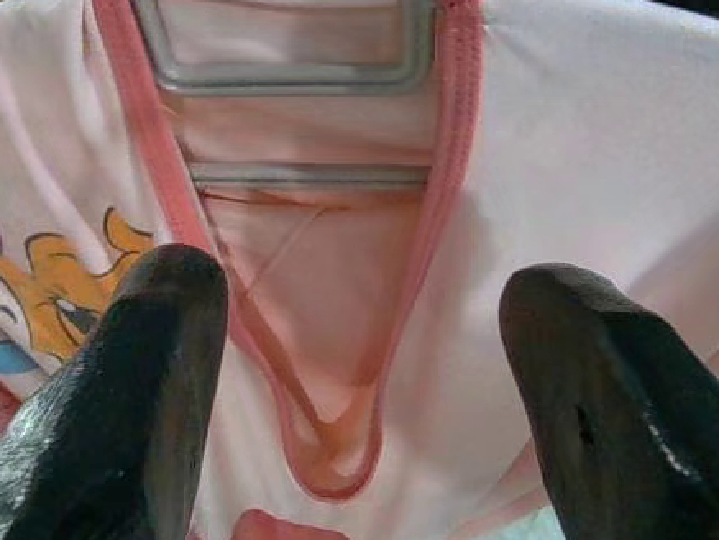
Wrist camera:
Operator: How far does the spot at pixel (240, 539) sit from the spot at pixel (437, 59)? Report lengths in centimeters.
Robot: 35.0 centimeters
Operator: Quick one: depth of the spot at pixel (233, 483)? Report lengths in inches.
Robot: 14.0 inches
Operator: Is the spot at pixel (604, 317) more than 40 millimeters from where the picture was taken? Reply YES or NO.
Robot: YES
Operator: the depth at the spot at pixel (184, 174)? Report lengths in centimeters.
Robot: 20.8 centimeters
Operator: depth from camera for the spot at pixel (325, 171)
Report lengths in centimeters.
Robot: 21.4 centimeters
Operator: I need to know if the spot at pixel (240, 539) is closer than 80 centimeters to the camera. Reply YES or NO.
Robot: YES
